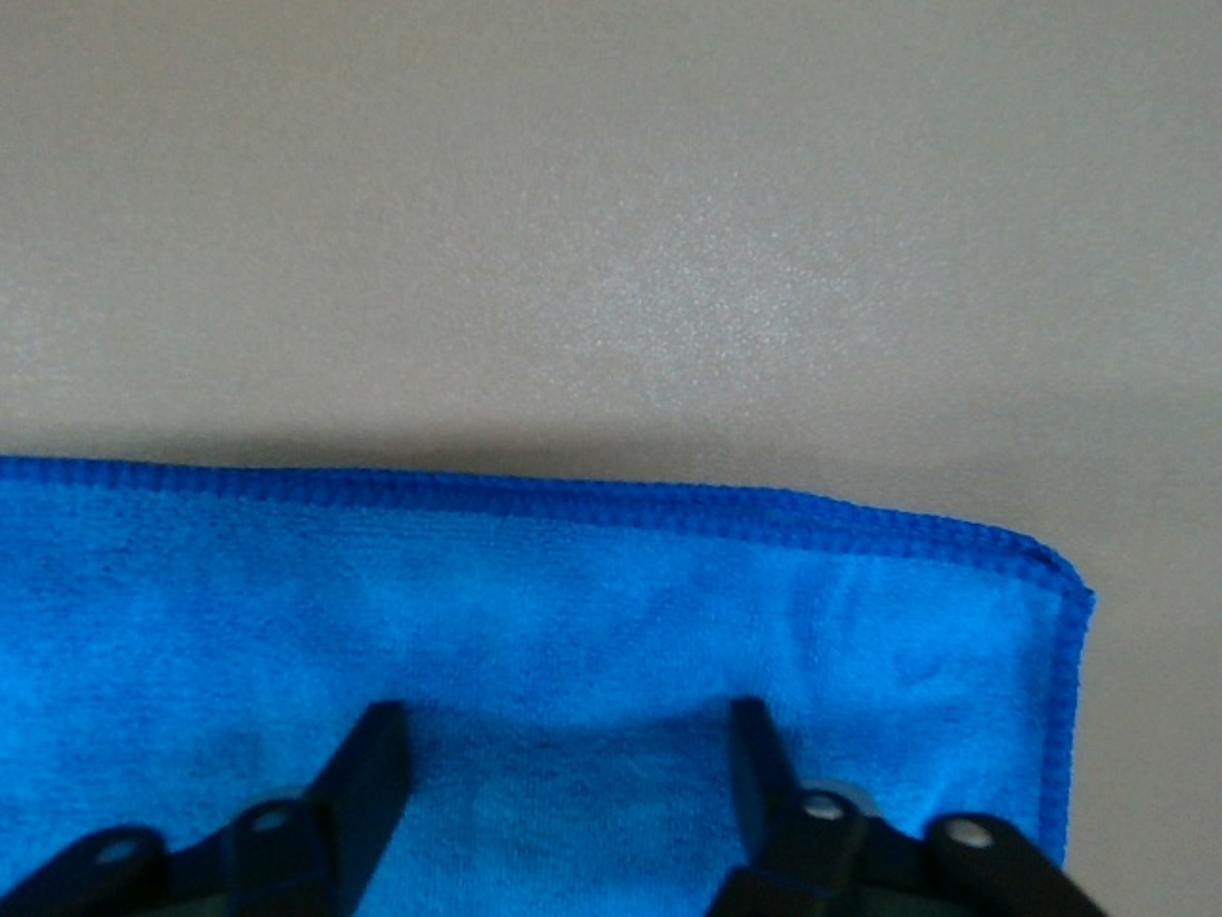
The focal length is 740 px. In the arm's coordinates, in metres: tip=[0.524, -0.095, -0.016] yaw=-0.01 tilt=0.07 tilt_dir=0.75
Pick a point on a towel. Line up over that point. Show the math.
Towel: at (575, 575)
Spot straight below the gripper: (567, 730)
Error right in the image ≈ 0.003 m
Error up in the image ≈ 0.039 m
Image right, in the arm's axes = (cos(yaw), sin(yaw)) = (cos(-0.01), sin(-0.01)) = (1.000, -0.010)
Image up, in the arm's axes = (-sin(yaw), cos(yaw)) = (0.010, 1.000)
Move = error right * image right + error up * image up = 0.003 * (1.000, -0.010) + 0.039 * (0.010, 1.000) = (0.003, 0.039) m
Goal = tip + move = (0.524, -0.095) + (0.003, 0.039) = (0.527, -0.056) m
Length of the move = sqrt(0.003^2 + 0.039^2) = 0.039 m
Lined up before the move (within 0.02 m)? 0.039 >= 0.02, so no
